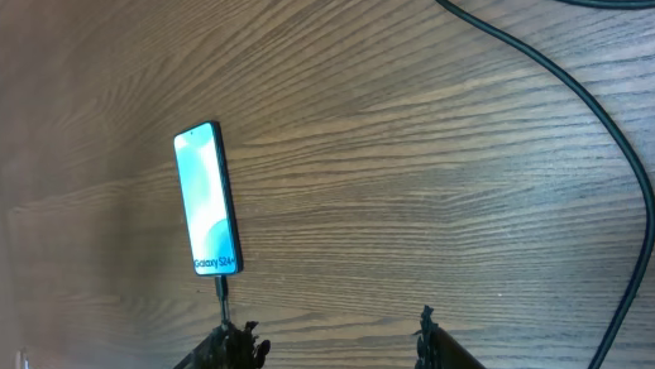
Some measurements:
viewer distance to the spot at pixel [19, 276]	855 millimeters
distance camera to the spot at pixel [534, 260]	249 millimeters
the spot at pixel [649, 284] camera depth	214 millimeters
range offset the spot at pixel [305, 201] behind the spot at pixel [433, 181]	73 millimeters
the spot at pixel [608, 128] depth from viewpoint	220 millimeters
